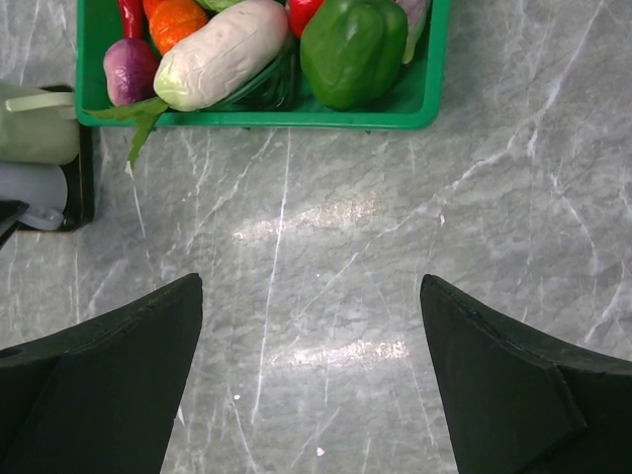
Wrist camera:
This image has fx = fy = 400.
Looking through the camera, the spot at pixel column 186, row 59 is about 31.3 centimeters away.
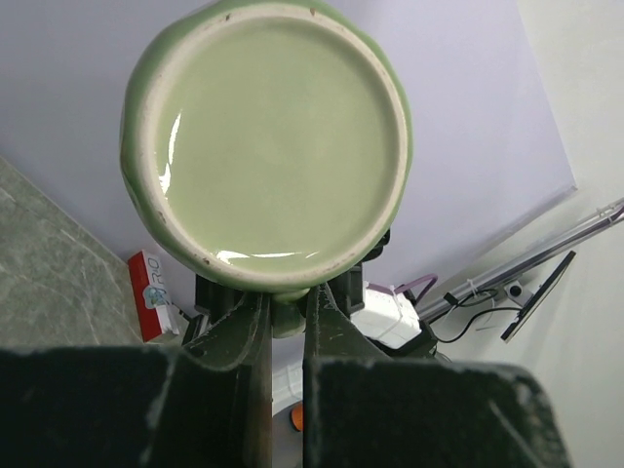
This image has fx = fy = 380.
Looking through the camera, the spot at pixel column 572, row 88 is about 77.2 centimeters away.
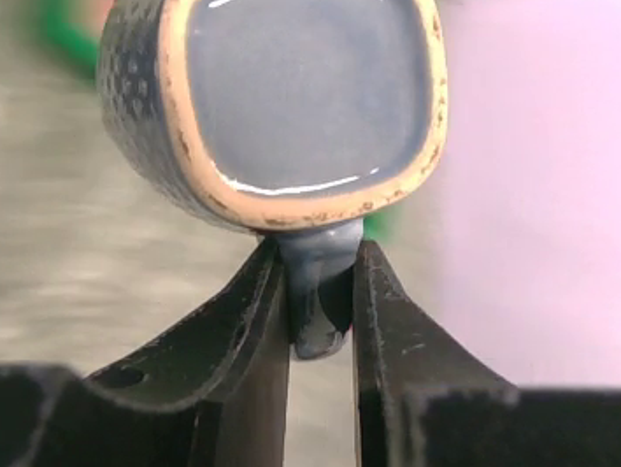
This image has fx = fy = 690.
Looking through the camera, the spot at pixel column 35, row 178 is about 42.1 centimeters away.
